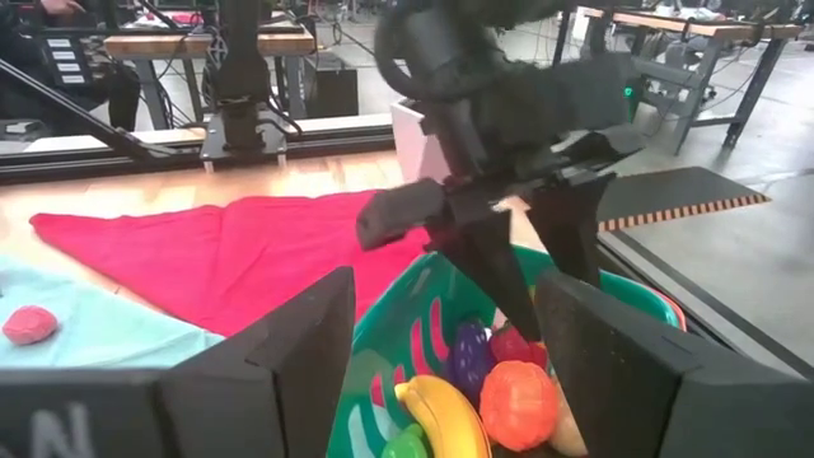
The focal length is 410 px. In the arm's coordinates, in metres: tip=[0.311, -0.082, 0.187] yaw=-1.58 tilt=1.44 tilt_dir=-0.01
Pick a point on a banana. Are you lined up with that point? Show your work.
Banana: pixel (438, 414)
Going straight down, the gripper lands: below the picture
Gap right in the picture ≈ 0.014 m
Gap up in the picture ≈ 0.083 m
Picture right, in the arm's axes = (cos(yaw), sin(yaw)) = (cos(-1.58), sin(-1.58)) = (-0.009, -1.000)
Picture up, in the arm's axes = (-sin(yaw), cos(yaw)) = (1.000, -0.009)
Move = gap right × picture right + gap up × picture up = 0.014 × (-0.009, -1.000) + 0.083 × (1.000, -0.009) = (0.083, -0.015) m
Goal = tip + move = (0.311, -0.082) + (0.083, -0.015) = (0.394, -0.097) m
Distance to move = √(0.083² + (-0.015)²) = 0.084 m
Lined up (within 0.02 m)? 0.084 ≥ 0.02, so no
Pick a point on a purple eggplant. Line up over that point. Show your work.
Purple eggplant: pixel (471, 351)
Going straight down, the gripper lands: below the picture
Gap right in the picture ≈ 0.041 m
Gap up in the picture ≈ 0.133 m
Picture right, in the arm's axes = (cos(yaw), sin(yaw)) = (cos(-1.58), sin(-1.58)) = (-0.009, -1.000)
Picture up, in the arm's axes = (-sin(yaw), cos(yaw)) = (1.000, -0.009)
Move = gap right × picture right + gap up × picture up = 0.041 × (-0.009, -1.000) + 0.133 × (1.000, -0.009) = (0.133, -0.042) m
Goal = tip + move = (0.311, -0.082) + (0.133, -0.042) = (0.444, -0.124) m
Distance to move = √(0.133² + (-0.042)²) = 0.139 m
Lined up already (within 0.02 m)? 0.139 ≥ 0.02, so no
